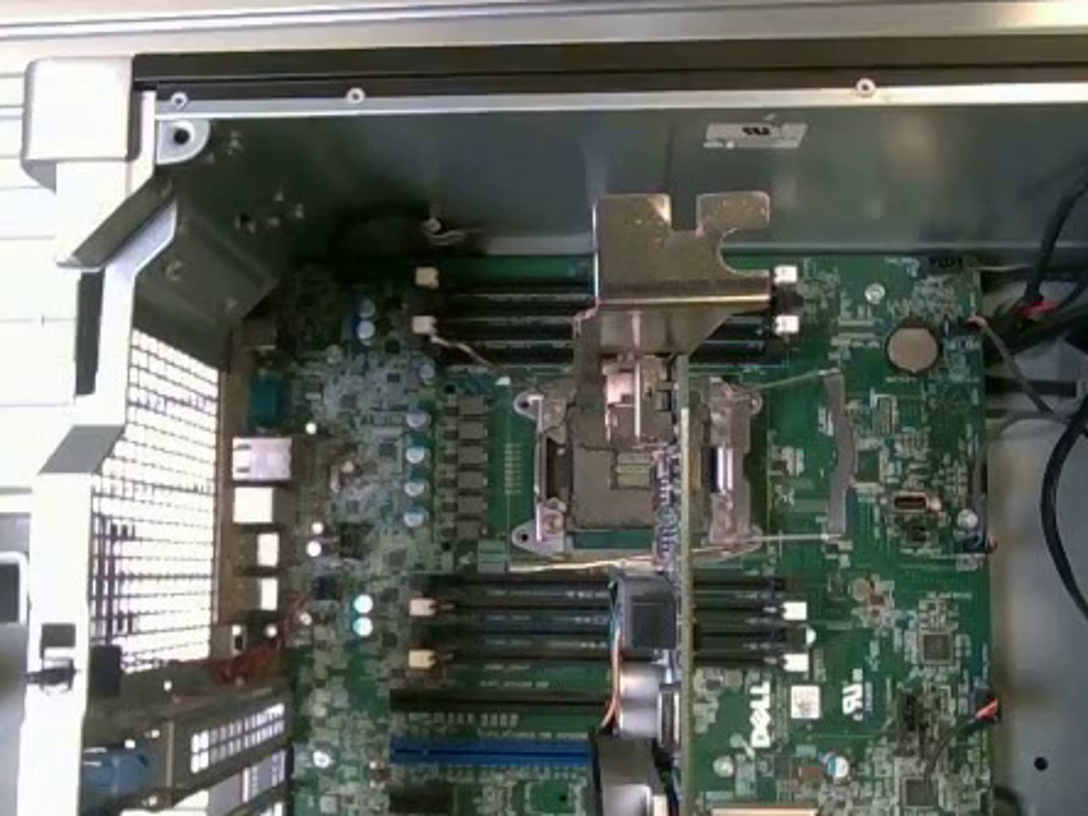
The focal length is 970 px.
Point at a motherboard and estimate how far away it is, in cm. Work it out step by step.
Position in the image: (449, 616)
Edges: (281, 626), (987, 613)
Apparent span = √((987 - 281)² + (626 - 613)²) = 706 px
Real span ≈ 28.7 cm
Distance from the camera = focal length · real span / apparent span = 970 · 28.7 / 706 = 39.4 cm
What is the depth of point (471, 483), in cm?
40.1
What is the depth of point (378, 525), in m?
0.406
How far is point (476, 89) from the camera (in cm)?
25.7
